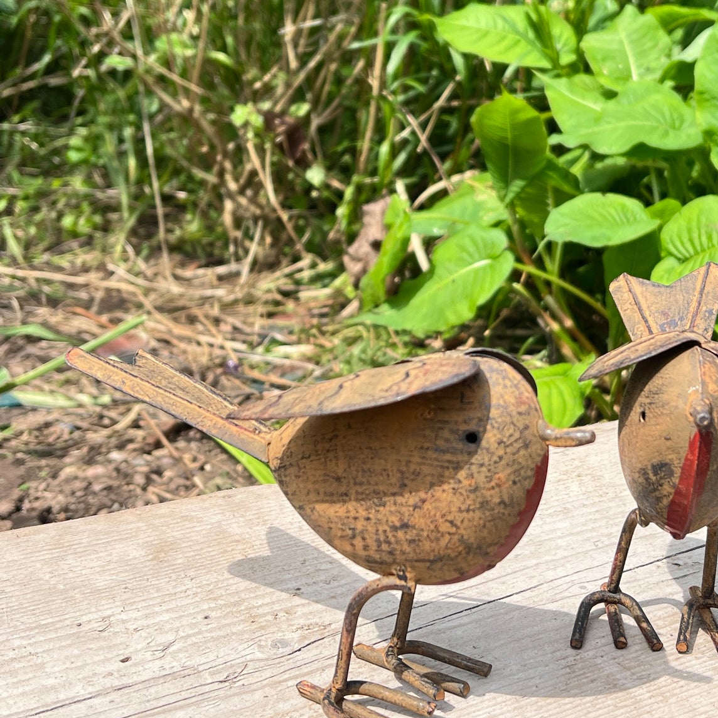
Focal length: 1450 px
In the real world, how wide is the metal robin ornament at (386, 487) in centimetres?
To fit around the metal robin ornament at (386, 487), the fingers should spread 13.8 cm.

What would a ruler say the metal tail feather at (176, 396) is, lengthwise in centimetres?
End to end, the metal tail feather at (176, 396) spans about 6.2 cm.

wondering how long the metal wing at (364, 389) is
Answer in centimetres.
End to end, the metal wing at (364, 389) spans about 6.6 cm.

